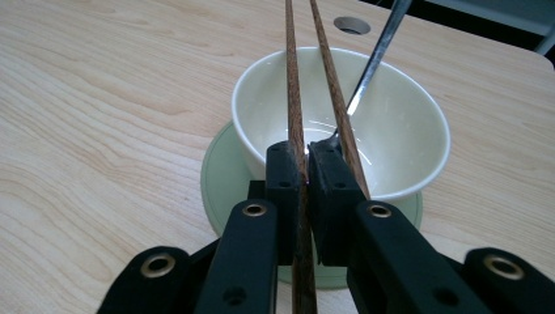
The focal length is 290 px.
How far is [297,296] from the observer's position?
0.268ft

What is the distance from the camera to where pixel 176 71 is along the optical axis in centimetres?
28.0

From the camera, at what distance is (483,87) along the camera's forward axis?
12.25 inches

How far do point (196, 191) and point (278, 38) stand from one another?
0.735 ft

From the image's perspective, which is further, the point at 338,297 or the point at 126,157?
the point at 126,157

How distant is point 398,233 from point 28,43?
380mm

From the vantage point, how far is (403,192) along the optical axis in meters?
0.125

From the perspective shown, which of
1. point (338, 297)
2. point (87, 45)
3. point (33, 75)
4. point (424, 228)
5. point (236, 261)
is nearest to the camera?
point (236, 261)

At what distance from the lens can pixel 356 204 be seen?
0.074 meters

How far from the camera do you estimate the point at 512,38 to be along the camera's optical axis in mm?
1651

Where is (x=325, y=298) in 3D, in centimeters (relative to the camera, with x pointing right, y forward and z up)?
(2.7, 16.0, -8.0)

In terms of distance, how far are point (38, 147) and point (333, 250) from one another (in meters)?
0.232

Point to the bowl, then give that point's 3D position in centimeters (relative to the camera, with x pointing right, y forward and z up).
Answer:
(406,124), at (8.4, 18.5, 2.1)

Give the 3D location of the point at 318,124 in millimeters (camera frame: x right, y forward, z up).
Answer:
(33, 223, 25)

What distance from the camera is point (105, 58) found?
28.2cm

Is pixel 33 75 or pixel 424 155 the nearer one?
pixel 424 155

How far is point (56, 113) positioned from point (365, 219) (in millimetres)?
263

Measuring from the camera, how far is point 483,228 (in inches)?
7.82
